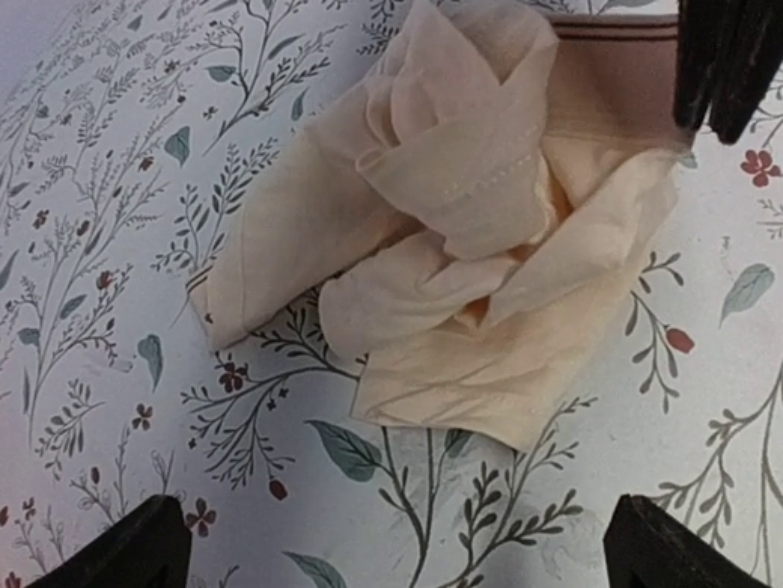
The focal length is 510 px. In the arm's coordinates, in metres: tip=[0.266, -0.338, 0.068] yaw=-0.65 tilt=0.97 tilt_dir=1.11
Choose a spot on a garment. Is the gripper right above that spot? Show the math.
Garment: pixel (485, 184)
Where the gripper would land: (452, 530)
Gap right in the image ≈ 0.024 m
Gap up in the image ≈ 0.073 m
Image right, in the arm's axes = (cos(yaw), sin(yaw)) = (cos(-0.65), sin(-0.65)) = (0.796, -0.605)
Image up, in the arm's axes = (-sin(yaw), cos(yaw)) = (0.605, 0.796)
Move = gap right * image right + gap up * image up = 0.024 * (0.796, -0.605) + 0.073 * (0.605, 0.796) = (0.063, 0.044) m
New position = tip + move = (0.266, -0.338) + (0.063, 0.044) = (0.329, -0.294) m
Length of the move = sqrt(0.063^2 + 0.044^2) = 0.077 m
Lined up (within 0.02 m)? 0.077 >= 0.02, so no
